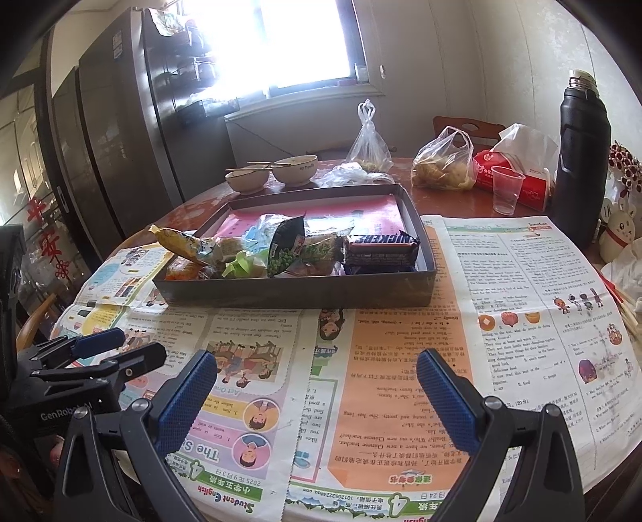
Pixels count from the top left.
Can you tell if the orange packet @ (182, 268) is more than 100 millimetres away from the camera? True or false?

True

